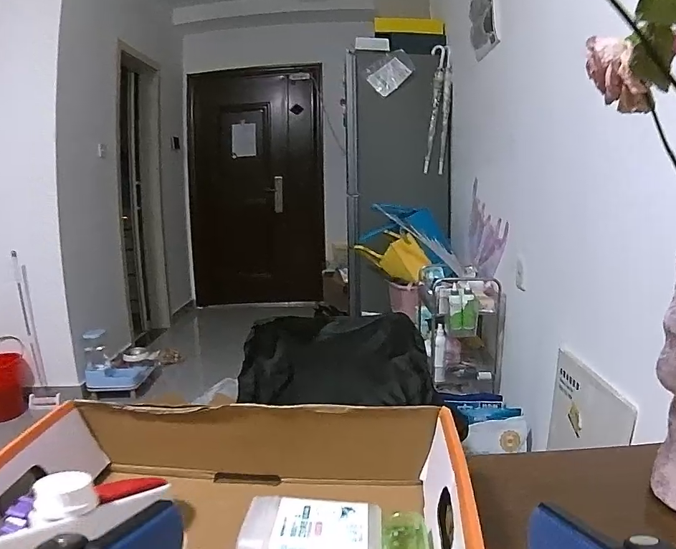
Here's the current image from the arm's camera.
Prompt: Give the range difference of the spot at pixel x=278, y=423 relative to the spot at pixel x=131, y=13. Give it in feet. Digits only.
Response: -9.3

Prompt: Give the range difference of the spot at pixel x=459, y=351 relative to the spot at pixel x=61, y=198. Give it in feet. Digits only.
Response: -1.9

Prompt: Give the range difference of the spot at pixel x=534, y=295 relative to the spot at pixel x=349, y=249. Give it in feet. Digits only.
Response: -4.7

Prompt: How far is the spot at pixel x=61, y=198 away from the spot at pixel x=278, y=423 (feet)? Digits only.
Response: 8.2

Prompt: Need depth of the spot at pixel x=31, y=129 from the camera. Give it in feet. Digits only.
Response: 7.7

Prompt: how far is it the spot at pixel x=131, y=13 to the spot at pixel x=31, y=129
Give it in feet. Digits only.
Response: 4.7

